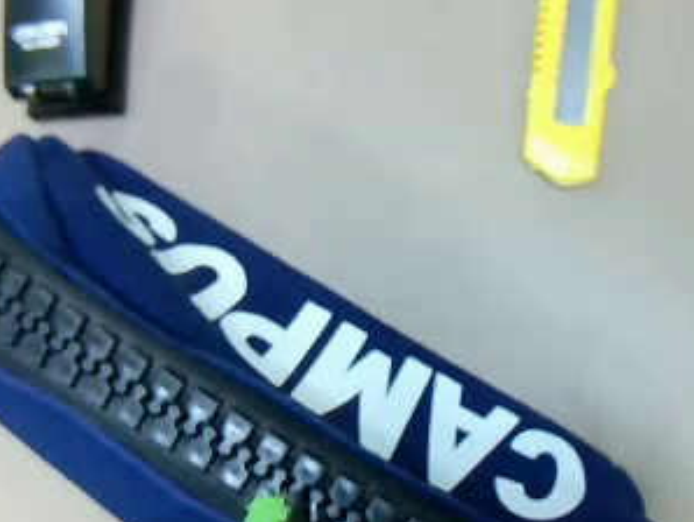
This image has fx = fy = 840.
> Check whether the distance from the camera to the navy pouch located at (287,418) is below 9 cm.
No
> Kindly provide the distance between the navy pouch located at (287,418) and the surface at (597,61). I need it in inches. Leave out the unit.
5.9
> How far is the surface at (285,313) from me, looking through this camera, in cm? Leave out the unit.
23.4
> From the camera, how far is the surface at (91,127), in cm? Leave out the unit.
26.0
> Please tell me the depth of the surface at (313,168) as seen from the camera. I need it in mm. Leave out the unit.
254
